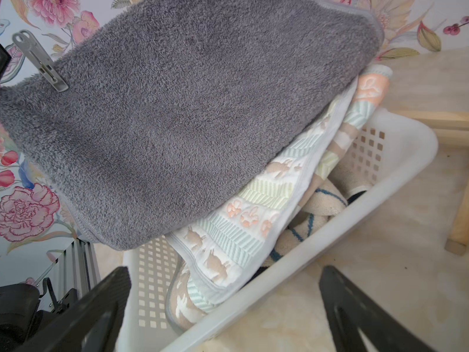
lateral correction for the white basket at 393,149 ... right
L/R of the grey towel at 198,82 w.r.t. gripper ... left
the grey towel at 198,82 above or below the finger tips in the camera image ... above
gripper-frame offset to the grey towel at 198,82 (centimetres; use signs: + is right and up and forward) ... -3.2, 6.9, 18.4
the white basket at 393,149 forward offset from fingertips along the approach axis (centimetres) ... 12.1
